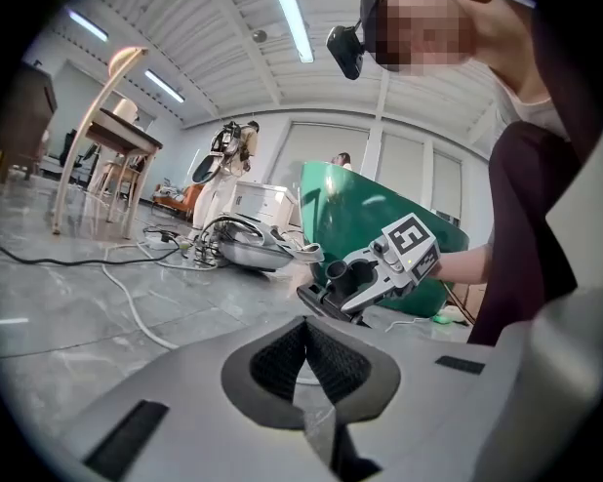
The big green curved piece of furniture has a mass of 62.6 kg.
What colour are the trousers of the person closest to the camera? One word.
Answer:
Maroon
Could you work out the distance between the surface at <326, 157> and the surface at <368, 332>? Reply in plain English.
Answer:
About 284.5 centimeters.
Tell me if the point seen at <325, 299> is nearer to the camera than 39 centimeters.
Answer:
Yes.
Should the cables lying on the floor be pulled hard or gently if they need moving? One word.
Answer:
Gently
Checking: how far is the surface at <341, 275> from my camera right now? Reply in plain English.
Answer:
Roughly 26.7 centimeters from the viewpoint.
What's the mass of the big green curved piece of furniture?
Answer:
62.6 kg
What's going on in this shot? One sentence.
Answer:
Someone crouches on a tiled floor using a marker-tagged gripper on a black part with a round opening, with cables and other people in the room behind.
How far are the point seen at <325, 299> and the surface at <377, 207> from each other? Reply in plain English.
Answer:
I get 55.2 centimeters.
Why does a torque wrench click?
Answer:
It clicks to tell the user that the set torque has been reached.
